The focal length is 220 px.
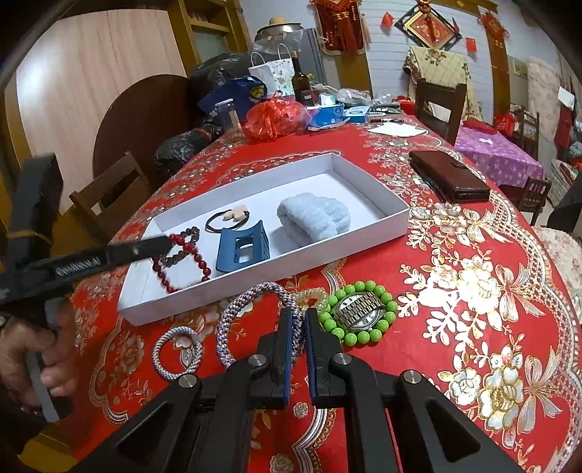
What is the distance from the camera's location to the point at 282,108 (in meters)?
0.64

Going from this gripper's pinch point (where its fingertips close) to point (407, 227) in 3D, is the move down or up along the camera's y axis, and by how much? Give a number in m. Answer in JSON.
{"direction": "up", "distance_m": 0.072}

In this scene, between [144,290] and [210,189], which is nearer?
[144,290]

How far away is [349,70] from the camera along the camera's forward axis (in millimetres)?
1816

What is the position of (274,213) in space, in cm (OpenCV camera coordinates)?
(-2.4, -6.3, 30.6)

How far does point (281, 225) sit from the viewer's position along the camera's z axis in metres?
0.28

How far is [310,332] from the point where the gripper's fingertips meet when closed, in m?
0.03

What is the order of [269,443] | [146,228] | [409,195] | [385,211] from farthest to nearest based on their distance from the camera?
[146,228] > [409,195] > [385,211] > [269,443]

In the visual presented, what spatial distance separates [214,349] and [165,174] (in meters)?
0.94

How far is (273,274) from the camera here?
208 mm

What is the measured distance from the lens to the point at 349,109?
27.33 inches

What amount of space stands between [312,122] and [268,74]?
20.54 inches

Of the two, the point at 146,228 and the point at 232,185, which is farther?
the point at 146,228

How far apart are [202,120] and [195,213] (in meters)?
1.27

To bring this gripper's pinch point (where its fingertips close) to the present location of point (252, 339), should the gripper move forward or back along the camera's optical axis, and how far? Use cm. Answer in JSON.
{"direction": "forward", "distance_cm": 4.9}

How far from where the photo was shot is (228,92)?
69.2 centimetres

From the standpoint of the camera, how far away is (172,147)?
0.80 m

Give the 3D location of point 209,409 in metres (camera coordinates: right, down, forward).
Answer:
(-0.029, 0.052, 0.062)

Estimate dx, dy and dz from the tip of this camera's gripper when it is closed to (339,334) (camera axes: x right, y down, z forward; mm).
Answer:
(33, 18, 24)

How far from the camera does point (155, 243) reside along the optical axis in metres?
0.17

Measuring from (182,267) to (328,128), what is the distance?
1.980 feet

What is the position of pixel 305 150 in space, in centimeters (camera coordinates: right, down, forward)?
(3.1, -26.0, 49.4)

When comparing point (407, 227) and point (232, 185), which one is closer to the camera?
point (407, 227)

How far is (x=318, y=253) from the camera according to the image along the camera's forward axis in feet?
0.67

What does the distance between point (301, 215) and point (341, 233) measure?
0.04 m

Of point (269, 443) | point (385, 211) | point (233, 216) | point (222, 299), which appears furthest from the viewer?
point (233, 216)

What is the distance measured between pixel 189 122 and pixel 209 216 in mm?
1316
